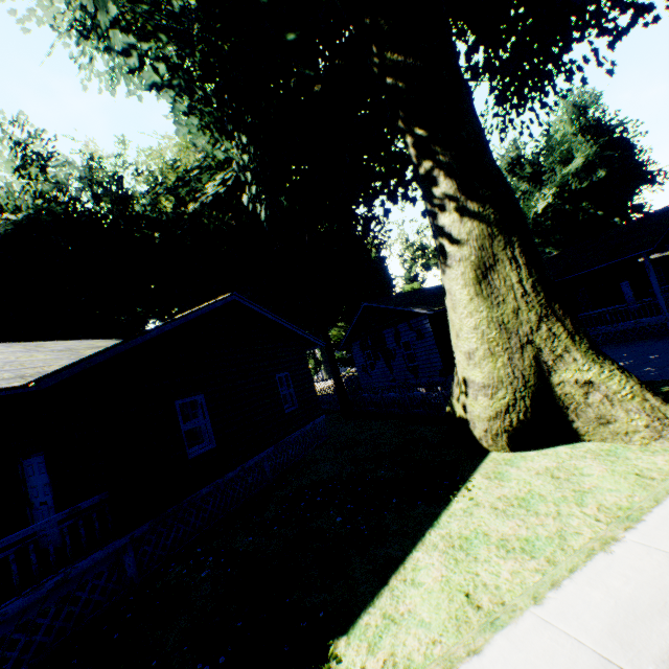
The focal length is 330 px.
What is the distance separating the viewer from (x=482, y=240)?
886cm

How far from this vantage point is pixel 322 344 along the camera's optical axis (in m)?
17.4

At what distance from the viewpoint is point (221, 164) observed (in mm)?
15625

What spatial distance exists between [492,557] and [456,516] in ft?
4.36

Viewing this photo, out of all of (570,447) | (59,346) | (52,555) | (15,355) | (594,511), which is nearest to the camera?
(594,511)

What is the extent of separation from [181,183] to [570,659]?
18.3 m

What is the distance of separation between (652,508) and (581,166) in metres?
49.1

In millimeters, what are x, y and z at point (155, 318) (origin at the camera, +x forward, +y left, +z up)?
(33469, 17937, 1621)

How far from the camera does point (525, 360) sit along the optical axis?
323 inches

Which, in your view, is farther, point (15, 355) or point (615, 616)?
point (15, 355)

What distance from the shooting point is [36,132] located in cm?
1884

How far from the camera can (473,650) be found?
3.44 meters

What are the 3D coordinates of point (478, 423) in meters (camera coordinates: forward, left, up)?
(8.90, -3.82, -2.38)

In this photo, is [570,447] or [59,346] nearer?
[570,447]

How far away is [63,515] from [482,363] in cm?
967

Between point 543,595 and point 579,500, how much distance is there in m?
2.45

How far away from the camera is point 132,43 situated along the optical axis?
12234 mm

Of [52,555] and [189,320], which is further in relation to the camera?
[189,320]

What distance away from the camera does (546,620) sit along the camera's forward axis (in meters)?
3.54

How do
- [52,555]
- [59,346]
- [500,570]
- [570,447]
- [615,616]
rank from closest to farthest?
1. [615,616]
2. [500,570]
3. [52,555]
4. [570,447]
5. [59,346]

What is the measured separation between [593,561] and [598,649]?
49.7 inches

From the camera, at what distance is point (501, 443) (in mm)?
8359

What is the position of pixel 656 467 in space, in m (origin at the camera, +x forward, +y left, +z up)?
(5.88, -5.67, -2.34)
